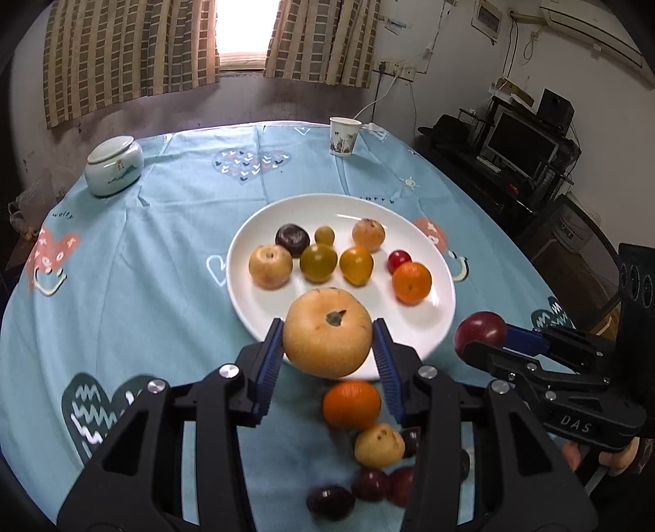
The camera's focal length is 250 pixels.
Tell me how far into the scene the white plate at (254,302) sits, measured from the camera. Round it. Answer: 9 in.
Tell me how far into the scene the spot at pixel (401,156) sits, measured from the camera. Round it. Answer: 22 in.
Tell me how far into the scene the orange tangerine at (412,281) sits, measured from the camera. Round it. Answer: 10 in.
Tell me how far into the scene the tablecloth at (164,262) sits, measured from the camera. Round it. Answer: 10 in.
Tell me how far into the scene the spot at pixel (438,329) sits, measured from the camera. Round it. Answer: 9 in.
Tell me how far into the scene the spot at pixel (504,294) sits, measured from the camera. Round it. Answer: 12 in.
